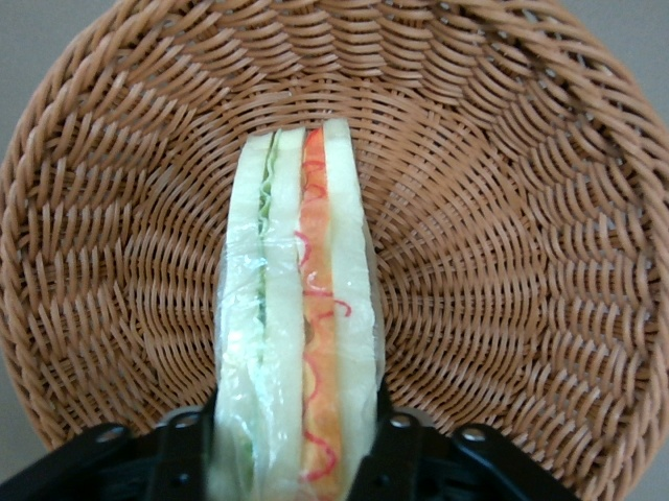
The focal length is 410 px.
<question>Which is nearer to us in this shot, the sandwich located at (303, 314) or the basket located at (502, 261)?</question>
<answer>the sandwich</answer>
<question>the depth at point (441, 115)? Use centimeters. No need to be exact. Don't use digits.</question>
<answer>nineteen centimetres</answer>
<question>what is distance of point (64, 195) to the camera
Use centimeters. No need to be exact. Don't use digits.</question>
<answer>eighteen centimetres</answer>
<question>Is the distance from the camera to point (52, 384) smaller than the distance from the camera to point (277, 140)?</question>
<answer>no</answer>
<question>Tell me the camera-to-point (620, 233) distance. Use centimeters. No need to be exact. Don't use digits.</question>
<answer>sixteen centimetres</answer>
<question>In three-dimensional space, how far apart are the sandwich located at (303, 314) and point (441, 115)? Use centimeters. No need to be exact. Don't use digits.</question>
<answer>twelve centimetres</answer>
